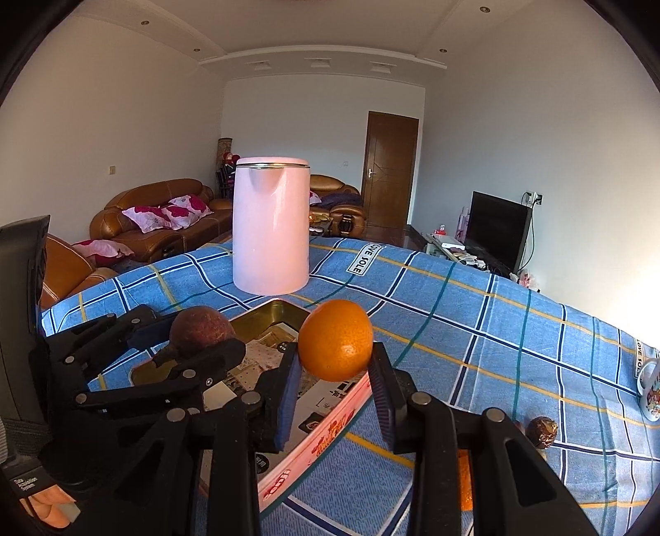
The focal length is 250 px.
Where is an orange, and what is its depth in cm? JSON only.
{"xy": [335, 337], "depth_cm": 10.5}
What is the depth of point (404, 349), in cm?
29.9
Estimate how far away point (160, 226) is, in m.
1.851
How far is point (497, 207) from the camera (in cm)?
148.0
